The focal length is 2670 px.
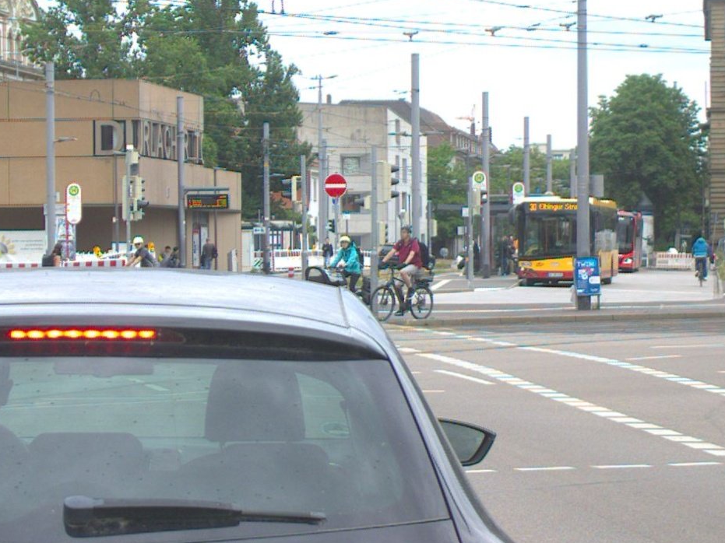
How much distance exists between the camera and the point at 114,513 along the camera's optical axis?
171 inches

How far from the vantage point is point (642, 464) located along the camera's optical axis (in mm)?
19821

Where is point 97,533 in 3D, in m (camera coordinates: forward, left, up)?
(4.25, 0.42, -0.42)

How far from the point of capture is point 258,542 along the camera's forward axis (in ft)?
14.1

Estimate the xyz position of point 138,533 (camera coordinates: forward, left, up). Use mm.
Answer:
(4258, 358, -416)

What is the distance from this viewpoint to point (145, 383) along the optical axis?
4.73m

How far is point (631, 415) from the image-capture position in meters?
24.9

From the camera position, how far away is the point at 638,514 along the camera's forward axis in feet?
52.3

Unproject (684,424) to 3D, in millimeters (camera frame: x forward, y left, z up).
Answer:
(24050, -2881, -1357)

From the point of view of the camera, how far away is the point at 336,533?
4479 mm

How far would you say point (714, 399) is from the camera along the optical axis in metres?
27.2

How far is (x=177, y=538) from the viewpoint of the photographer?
14.2 ft
